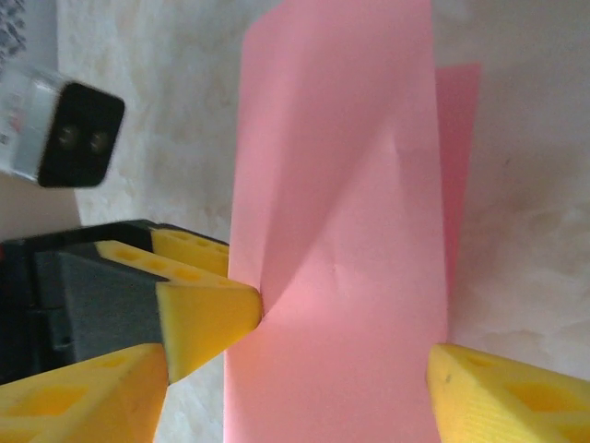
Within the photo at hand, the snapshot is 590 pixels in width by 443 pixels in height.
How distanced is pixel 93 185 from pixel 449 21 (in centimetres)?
16.1

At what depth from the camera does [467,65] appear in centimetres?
13.2

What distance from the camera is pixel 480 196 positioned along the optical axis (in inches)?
5.14

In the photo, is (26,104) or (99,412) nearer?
(99,412)

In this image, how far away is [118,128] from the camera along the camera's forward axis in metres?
0.16

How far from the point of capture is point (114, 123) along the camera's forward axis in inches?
6.33

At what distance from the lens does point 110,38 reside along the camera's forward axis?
0.40 meters

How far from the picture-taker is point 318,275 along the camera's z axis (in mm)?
131

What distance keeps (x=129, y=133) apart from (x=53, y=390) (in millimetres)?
346

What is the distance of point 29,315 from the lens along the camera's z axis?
0.415 feet

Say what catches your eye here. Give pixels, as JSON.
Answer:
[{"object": "band", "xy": [350, 231]}]

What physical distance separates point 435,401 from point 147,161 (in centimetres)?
31.9

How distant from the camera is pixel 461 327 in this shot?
5.39 inches

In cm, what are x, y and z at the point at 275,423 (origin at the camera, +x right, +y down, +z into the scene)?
(-0.8, 7.5, 13.8)

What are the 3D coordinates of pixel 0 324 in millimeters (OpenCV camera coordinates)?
(-100, 33, 121)

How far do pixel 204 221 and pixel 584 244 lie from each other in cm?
22.2

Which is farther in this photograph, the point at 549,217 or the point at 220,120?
the point at 220,120

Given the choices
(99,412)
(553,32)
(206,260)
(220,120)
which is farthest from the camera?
(220,120)
